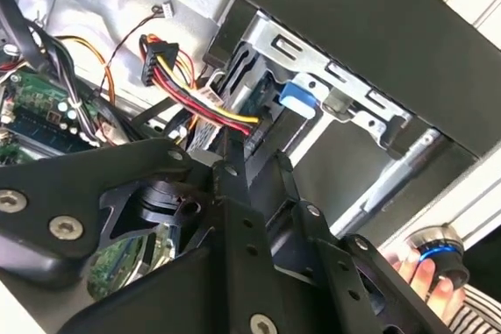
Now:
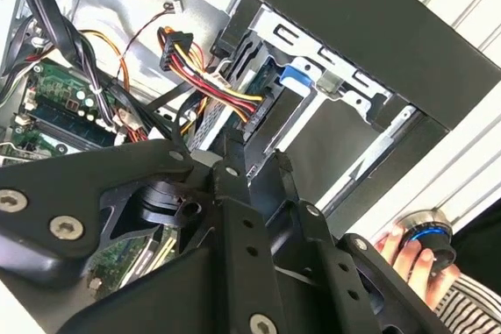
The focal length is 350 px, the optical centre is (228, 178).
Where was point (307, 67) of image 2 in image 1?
[312, 85]
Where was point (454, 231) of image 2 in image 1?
[465, 248]
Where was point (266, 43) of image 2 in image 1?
[263, 56]
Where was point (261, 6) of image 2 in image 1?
[257, 13]
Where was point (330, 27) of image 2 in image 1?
[340, 39]
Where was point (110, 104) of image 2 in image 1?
[92, 118]
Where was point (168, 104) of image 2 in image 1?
[159, 116]
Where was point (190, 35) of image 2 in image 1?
[176, 45]
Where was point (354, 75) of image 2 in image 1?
[368, 95]
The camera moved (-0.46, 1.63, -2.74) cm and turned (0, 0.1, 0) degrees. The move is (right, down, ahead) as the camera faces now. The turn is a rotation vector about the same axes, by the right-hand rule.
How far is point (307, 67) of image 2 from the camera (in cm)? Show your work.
Match in image 1: (312, 85)
Lens distortion: small
With the camera's turn undone = (312, 85) rotated by (0, -0.1, 0) degrees = (311, 85)
Disparity in y = 85 - 67 = 18 px
Pixels from centre = 85 - 178 = -93 px
Depth = (focal length · move down - pixels from centre · move ahead) / disparity = (350 · 1.63 - (-93) · (-2.74)) / 18 = (570.5 - 254.82) / 18 = 315.68 / 18 = 17.5 cm
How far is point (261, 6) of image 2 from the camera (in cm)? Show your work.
Match in image 1: (257, 13)
Lens distortion: small
With the camera's turn undone = (257, 13) rotated by (0, -0.1, 0) degrees = (256, 13)
Disparity in y = 13 - 6 = 7 px, too small to triangulate
Estimated depth ≈ 15.5 cm
